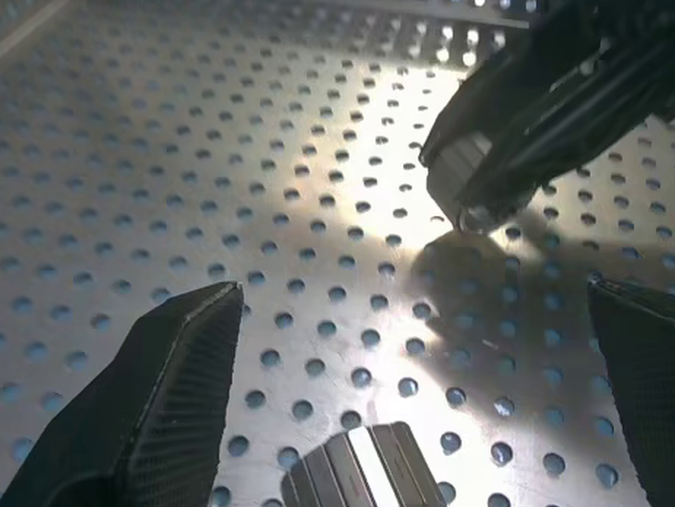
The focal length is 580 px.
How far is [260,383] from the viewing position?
0.559 ft

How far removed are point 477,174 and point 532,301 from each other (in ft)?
0.161

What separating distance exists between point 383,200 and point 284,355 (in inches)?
3.09

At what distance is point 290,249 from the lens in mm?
206

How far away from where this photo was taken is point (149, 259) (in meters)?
0.200

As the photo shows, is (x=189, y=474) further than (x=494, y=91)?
No

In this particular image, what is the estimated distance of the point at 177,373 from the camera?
7.2cm

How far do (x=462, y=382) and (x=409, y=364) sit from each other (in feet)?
0.055

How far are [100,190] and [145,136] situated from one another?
0.114 ft

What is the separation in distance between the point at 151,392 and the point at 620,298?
72 mm

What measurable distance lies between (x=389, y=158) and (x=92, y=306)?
12.9 cm

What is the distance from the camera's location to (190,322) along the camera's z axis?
0.265ft

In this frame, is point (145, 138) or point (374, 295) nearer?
point (374, 295)

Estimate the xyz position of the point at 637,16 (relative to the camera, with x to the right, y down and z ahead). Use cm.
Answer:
(8.5, -6.7, 15.6)

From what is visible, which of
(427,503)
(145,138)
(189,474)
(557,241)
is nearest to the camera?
(189,474)

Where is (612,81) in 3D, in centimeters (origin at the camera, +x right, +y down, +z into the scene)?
(7.8, -4.9, 15.7)

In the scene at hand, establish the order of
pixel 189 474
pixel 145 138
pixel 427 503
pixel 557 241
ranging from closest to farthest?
pixel 189 474 → pixel 427 503 → pixel 557 241 → pixel 145 138

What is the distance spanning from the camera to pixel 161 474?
6.7 centimetres

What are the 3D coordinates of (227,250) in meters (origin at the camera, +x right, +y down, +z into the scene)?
(-0.039, -0.001, 0.204)

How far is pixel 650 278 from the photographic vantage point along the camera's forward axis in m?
0.199

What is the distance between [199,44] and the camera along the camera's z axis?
0.961 feet

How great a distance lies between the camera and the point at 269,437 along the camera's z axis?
159 mm

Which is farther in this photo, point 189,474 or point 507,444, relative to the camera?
point 507,444
